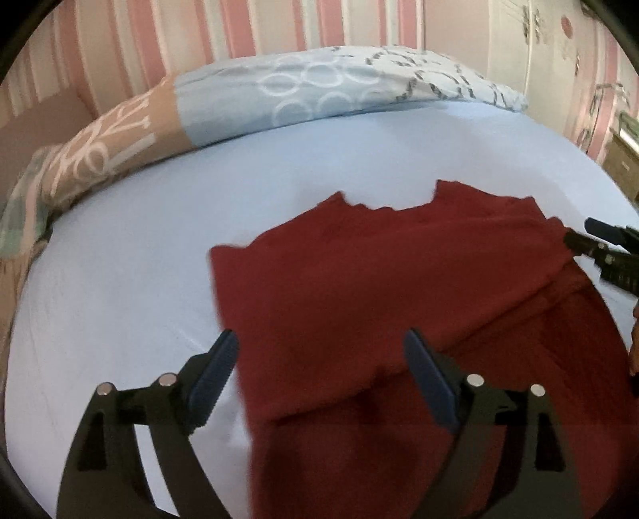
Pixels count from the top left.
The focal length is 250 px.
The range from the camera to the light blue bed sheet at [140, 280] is 0.245 metres.
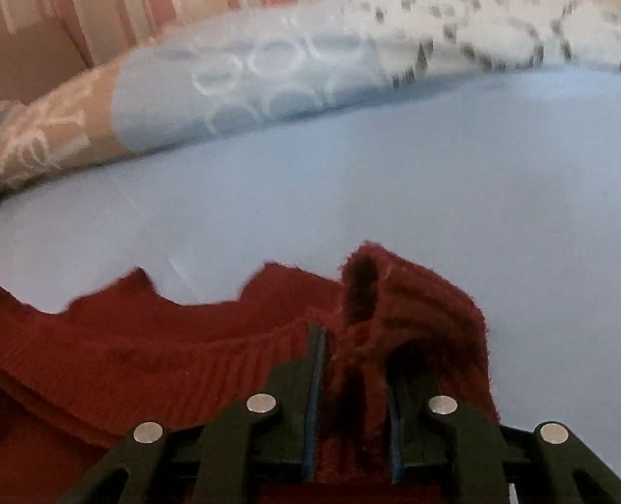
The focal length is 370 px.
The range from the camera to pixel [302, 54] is 0.513 metres.
